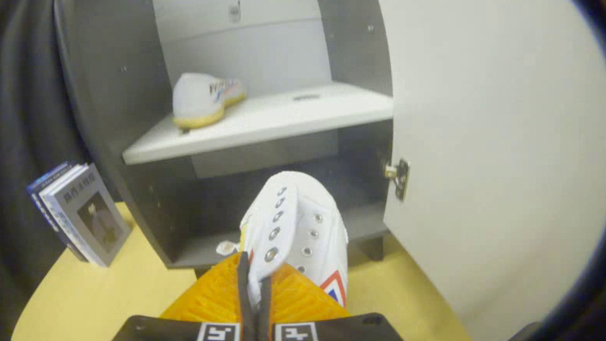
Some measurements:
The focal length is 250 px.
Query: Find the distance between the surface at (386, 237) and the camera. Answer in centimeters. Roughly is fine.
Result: 51 centimeters.
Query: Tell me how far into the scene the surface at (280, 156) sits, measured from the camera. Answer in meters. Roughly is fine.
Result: 0.58 meters.
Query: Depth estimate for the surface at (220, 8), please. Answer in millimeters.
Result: 393 millimeters.
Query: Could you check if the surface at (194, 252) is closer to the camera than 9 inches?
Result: No.
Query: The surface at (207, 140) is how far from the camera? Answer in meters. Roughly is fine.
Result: 0.24 meters.
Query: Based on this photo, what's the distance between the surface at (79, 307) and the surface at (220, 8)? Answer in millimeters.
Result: 796 millimeters.
